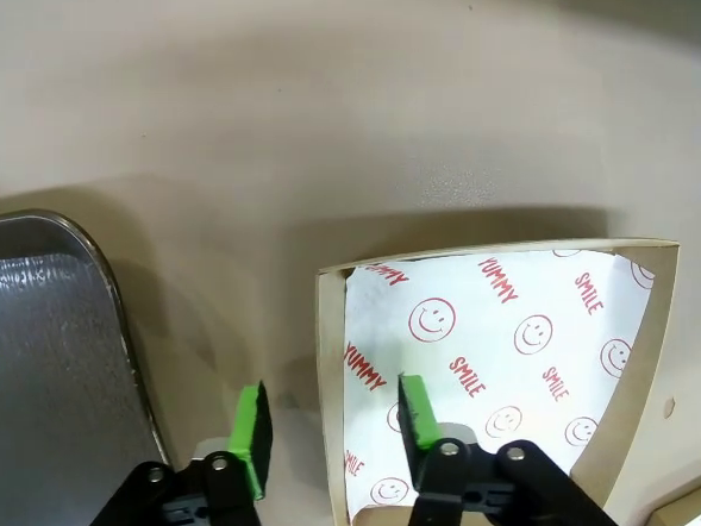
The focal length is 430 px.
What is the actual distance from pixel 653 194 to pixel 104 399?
0.831ft

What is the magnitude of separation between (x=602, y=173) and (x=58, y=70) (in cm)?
21.4

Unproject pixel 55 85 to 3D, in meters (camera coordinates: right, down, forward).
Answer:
(-0.108, -0.066, 0.124)

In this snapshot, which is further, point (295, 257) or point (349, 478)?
point (349, 478)

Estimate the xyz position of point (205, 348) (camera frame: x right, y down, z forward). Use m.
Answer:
(-0.055, 0.032, 0.156)

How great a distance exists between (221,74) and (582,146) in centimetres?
13.6

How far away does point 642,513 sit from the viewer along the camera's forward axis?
22.4 centimetres

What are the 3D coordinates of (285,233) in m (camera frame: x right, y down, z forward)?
(-0.023, -0.010, 0.148)

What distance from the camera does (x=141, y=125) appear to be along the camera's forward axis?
13.2cm

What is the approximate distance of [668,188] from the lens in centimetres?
15.7

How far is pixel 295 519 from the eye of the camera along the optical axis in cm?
18.5

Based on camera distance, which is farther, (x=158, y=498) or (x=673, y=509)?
(x=673, y=509)

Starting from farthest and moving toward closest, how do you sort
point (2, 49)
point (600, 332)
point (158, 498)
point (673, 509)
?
point (673, 509), point (600, 332), point (2, 49), point (158, 498)

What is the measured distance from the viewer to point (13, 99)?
0.400 ft

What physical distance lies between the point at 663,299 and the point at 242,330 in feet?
0.538

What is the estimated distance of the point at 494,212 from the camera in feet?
0.501

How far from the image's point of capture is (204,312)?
0.152 meters

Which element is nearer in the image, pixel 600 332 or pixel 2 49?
pixel 2 49

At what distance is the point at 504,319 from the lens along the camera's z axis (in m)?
0.163

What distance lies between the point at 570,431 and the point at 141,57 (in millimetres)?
243

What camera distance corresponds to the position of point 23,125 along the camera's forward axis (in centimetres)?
12.6

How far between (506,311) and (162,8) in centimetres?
17.0

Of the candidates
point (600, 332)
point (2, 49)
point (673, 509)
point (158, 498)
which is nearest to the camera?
point (158, 498)
